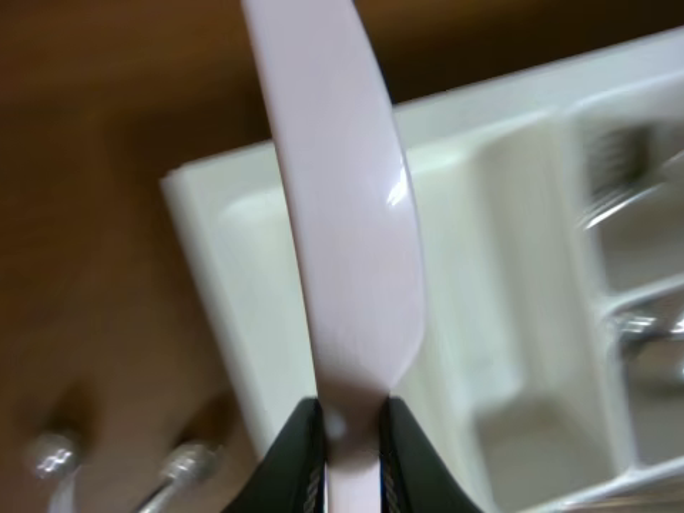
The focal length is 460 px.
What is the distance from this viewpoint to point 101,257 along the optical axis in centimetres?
25.1

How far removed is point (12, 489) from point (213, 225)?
20.5cm

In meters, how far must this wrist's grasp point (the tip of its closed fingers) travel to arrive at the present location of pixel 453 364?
0.192

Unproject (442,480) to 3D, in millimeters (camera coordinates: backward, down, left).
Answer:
(-61, 30, -13)

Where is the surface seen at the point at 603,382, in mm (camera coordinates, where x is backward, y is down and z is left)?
(-238, 67, -138)

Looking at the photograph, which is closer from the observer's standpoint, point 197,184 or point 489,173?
point 197,184

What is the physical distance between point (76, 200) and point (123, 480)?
0.163 meters

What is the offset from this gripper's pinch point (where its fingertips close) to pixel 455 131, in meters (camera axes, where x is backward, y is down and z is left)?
(-0.113, -0.091, -0.050)

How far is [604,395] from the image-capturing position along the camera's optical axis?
0.786 ft

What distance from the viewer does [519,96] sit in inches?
8.13

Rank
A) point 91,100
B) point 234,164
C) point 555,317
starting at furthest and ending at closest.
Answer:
point 555,317, point 91,100, point 234,164

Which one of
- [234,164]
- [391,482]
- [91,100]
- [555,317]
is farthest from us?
[555,317]

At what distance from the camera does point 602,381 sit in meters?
0.238

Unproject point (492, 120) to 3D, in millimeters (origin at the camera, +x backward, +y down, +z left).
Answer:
(-209, -62, -69)

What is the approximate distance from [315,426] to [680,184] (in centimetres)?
29.1

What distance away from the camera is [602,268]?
0.273 metres

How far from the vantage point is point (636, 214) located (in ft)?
0.886

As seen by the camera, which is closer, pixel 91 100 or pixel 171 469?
pixel 91 100

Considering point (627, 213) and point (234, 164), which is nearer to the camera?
point (234, 164)

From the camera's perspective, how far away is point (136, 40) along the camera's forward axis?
23.7 centimetres

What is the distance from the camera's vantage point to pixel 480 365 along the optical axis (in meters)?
0.275

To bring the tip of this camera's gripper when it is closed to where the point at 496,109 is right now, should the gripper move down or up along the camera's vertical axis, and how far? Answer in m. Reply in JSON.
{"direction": "up", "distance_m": 0.101}

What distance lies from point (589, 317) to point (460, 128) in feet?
0.382

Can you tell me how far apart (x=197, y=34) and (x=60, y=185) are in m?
0.106

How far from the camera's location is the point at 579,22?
0.827 feet

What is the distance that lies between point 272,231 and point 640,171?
217 mm

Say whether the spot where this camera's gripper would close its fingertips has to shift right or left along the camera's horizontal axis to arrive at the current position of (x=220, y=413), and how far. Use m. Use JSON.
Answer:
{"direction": "left", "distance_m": 0.072}
